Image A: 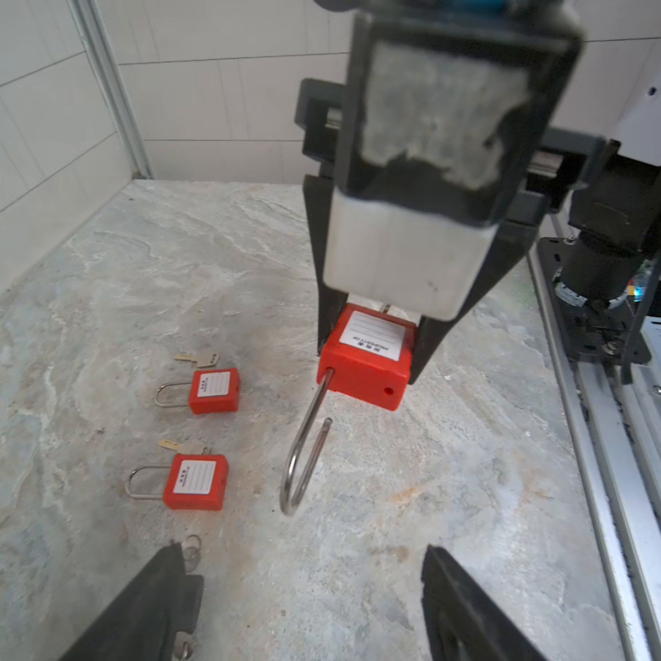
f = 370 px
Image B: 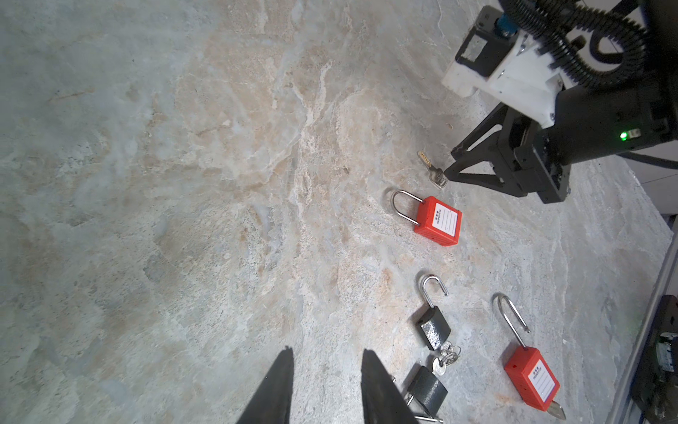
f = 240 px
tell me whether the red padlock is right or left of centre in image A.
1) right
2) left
2)
